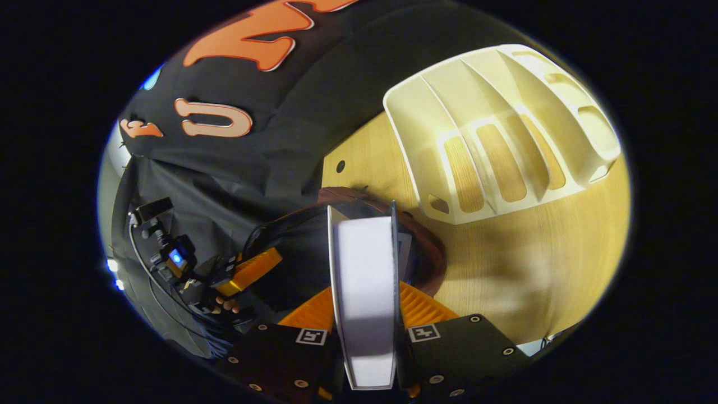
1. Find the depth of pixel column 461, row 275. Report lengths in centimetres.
28.8
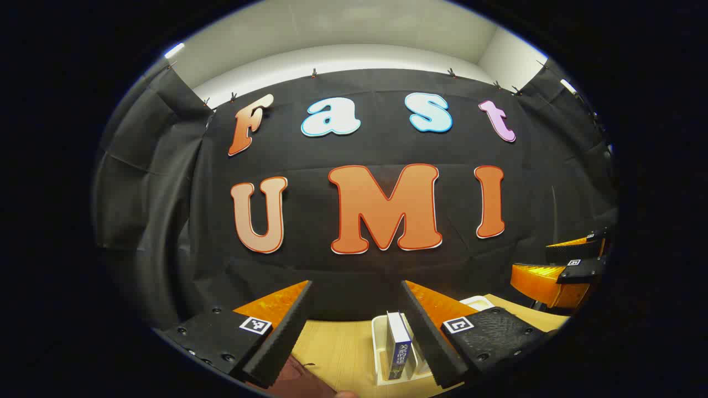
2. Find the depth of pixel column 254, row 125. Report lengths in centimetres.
62.9
